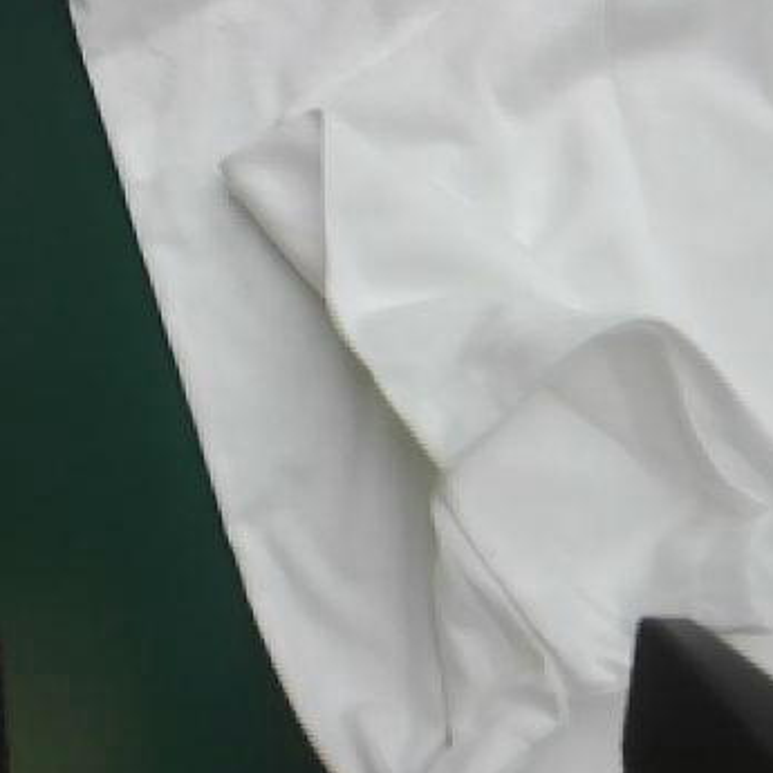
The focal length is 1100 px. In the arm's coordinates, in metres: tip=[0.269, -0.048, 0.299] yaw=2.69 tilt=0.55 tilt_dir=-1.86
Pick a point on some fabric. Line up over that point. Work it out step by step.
Fabric: pixel (592, 256)
Spot straight below the gripper: (392, 636)
Gap right in the picture: about 0.068 m
Gap up in the picture: about 0.116 m
Picture right, in the arm's axes = (cos(yaw), sin(yaw)) = (cos(2.69), sin(2.69)) = (-0.900, 0.436)
Picture up, in the arm's axes = (-sin(yaw), cos(yaw)) = (-0.436, -0.900)
Move = gap right * picture right + gap up * picture up = 0.068 * (-0.900, 0.436) + 0.116 * (-0.436, -0.900) = (-0.112, -0.075) m
New position = tip + move = (0.269, -0.048) + (-0.112, -0.075) = (0.157, -0.123) m
Distance to move = sqrt((-0.112)^2 + (-0.075)^2) = 0.135 m
Already lined up (within 0.02 m)? 0.135 >= 0.02, so no
